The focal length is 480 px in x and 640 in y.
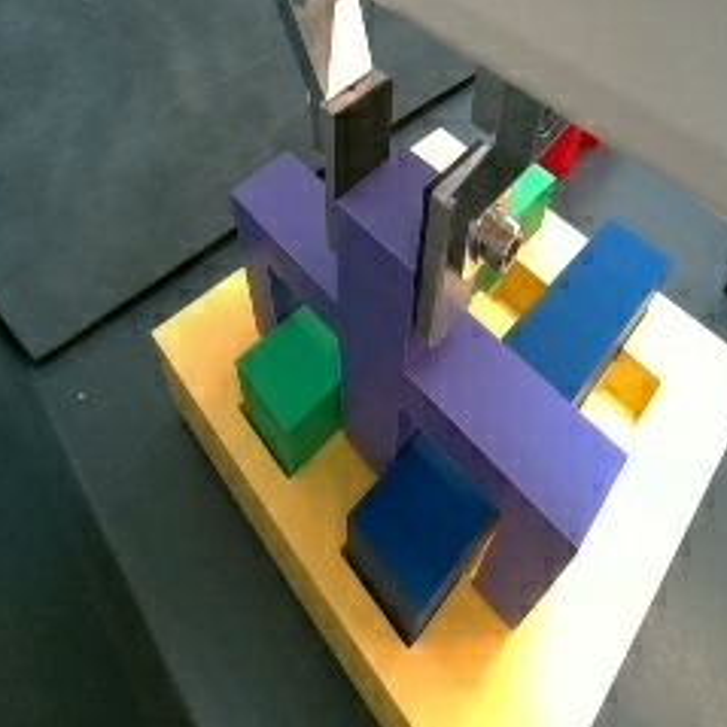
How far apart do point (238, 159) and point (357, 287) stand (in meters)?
0.25

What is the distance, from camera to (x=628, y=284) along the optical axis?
23.7cm

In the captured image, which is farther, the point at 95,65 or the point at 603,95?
the point at 95,65

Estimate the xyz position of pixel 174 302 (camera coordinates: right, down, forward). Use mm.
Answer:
(-130, -31, 328)

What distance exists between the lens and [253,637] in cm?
22.5

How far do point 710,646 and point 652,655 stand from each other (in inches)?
1.21

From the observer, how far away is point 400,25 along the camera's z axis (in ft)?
1.40

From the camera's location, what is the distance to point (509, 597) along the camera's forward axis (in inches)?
6.62

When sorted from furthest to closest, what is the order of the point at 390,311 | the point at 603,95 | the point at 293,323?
the point at 293,323 → the point at 390,311 → the point at 603,95

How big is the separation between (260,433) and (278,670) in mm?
83

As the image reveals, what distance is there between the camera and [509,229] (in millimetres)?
109

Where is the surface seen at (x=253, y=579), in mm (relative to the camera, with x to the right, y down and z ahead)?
(-55, 82, 239)

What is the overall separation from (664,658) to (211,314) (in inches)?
10.28

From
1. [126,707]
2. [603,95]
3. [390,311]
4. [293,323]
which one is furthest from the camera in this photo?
[293,323]

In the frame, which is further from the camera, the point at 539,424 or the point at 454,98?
the point at 454,98

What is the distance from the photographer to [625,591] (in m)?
0.19

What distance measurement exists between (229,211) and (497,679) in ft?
0.96

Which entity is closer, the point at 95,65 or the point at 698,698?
the point at 698,698

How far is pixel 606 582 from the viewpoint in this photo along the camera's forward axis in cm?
19.1

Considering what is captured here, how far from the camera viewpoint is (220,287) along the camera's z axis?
26.2 centimetres

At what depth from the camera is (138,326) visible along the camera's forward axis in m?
0.32

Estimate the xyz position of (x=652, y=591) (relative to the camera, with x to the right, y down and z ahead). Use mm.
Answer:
(117, 69, 190)

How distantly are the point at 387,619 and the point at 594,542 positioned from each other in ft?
0.30
